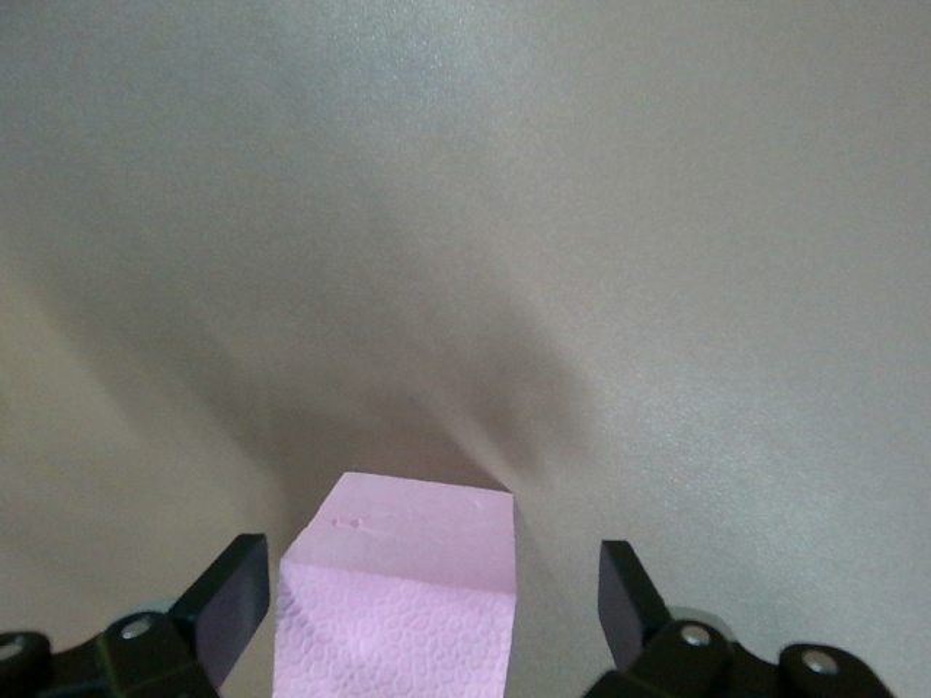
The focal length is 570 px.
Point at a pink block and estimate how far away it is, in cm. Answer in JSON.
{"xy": [399, 585], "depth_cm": 13.2}
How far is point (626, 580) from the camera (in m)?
0.13
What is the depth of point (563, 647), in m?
0.20
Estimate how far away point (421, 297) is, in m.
0.19
